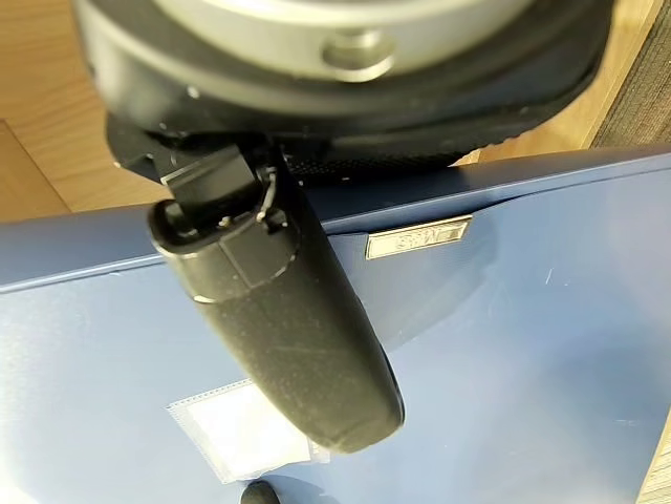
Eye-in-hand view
The point at 18,137 is further than the point at 173,354 by how much? Answer: From the camera, the point at 18,137 is more distant than the point at 173,354 by 10.3 in.
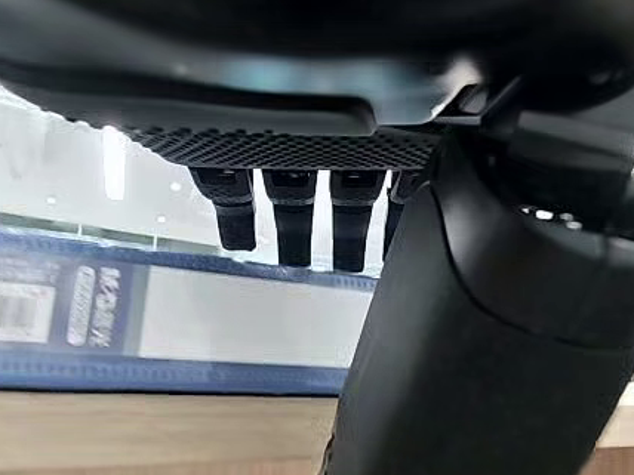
The point at 354,286 is further than the point at 218,101 by how much? Answer: From the camera, the point at 354,286 is more distant than the point at 218,101 by 3.3 in.
